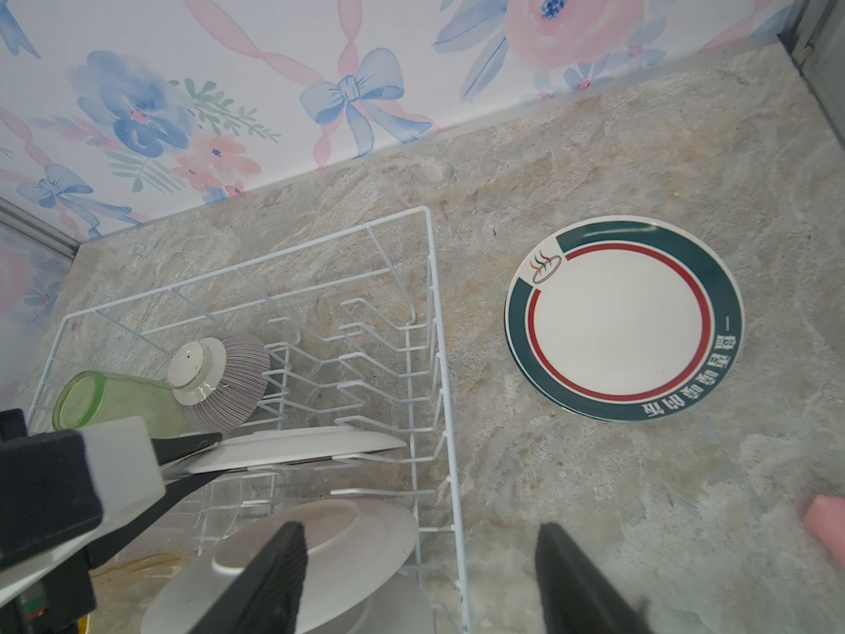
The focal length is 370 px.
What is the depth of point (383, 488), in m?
0.351
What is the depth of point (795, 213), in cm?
32.0
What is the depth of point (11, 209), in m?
0.669
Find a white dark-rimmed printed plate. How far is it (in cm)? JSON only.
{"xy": [622, 315], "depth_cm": 33.5}
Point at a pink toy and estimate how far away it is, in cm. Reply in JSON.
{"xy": [843, 539], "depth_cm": 22.5}
